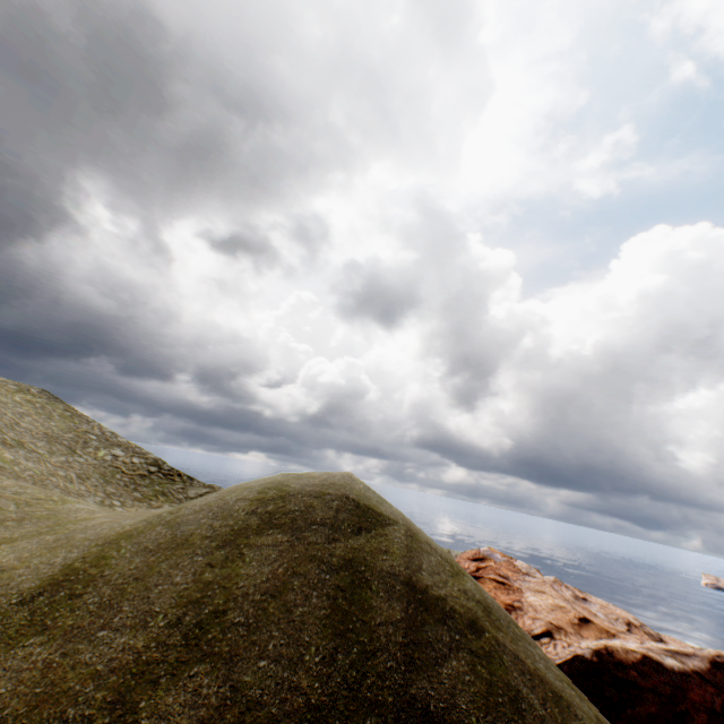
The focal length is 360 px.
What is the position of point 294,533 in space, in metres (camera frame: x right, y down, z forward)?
(-1.75, 4.45, 9.41)

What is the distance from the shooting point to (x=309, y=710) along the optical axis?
5.83 meters

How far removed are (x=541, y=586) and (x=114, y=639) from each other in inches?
995

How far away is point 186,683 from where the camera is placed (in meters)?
5.93

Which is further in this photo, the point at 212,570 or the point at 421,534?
the point at 421,534

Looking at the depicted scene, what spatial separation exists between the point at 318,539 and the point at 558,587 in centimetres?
3860

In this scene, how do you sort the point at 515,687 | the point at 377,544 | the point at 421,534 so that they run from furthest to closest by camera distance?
the point at 421,534
the point at 377,544
the point at 515,687

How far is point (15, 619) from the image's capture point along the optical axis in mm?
6703

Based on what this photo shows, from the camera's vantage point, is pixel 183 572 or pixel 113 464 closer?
pixel 183 572

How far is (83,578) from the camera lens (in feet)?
25.4

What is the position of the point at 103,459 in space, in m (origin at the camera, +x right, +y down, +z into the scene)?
(-22.09, 8.36, 30.94)

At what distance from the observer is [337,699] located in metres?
6.05

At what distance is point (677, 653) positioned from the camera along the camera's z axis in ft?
49.9

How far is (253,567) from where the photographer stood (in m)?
8.27

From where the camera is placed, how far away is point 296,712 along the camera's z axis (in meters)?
5.79

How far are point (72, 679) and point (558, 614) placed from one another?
18.3 metres

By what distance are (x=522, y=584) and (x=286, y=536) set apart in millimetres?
20546

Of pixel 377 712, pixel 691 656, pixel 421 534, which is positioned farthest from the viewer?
pixel 691 656

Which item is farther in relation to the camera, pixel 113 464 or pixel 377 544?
pixel 113 464

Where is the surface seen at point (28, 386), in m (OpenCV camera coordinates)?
(-33.65, 2.46, 36.56)

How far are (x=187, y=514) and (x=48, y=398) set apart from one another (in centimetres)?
3647

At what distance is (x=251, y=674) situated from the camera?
20.2ft

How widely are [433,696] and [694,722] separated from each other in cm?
1486
